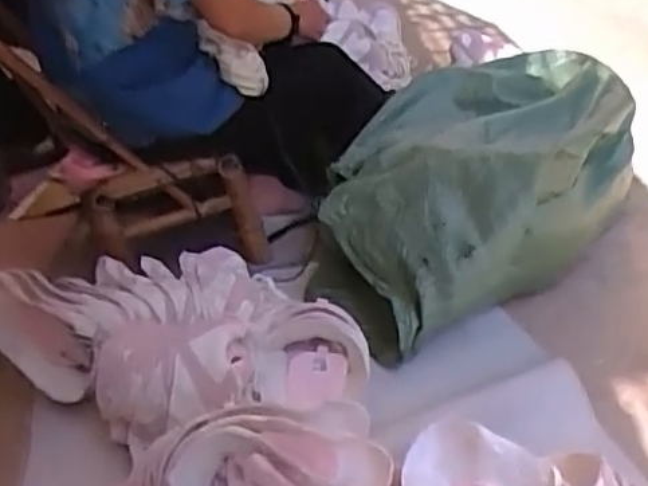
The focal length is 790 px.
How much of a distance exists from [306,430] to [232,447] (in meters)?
0.071

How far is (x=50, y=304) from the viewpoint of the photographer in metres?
1.167

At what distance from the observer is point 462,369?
123.4 cm

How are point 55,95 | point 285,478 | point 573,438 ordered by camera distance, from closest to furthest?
point 285,478, point 573,438, point 55,95

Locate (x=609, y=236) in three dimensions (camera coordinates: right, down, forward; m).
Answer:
(0.544, -0.014, 1.448)

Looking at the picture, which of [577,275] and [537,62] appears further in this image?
[537,62]

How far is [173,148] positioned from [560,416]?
763 millimetres

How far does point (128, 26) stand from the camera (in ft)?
4.311

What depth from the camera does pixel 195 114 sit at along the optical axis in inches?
54.01

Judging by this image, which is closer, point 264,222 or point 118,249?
point 118,249

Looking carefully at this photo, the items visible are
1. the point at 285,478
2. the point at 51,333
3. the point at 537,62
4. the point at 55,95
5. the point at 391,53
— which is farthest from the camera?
the point at 391,53

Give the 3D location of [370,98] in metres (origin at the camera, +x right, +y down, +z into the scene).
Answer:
(0.100, -0.286, 1.614)

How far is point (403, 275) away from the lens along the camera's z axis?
124.4 centimetres

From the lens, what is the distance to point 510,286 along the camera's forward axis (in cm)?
125.2

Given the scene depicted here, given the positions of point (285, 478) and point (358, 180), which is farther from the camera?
point (358, 180)

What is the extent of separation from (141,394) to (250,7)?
2.275 feet

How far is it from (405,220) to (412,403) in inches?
11.16

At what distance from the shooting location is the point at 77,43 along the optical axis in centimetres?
136.2

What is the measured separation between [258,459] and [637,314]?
2.776 feet

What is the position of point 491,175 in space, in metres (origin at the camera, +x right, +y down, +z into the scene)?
(0.250, -0.102, 1.165)

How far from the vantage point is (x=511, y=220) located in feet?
3.831

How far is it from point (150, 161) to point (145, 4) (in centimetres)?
25.2

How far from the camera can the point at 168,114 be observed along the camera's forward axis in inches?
53.68
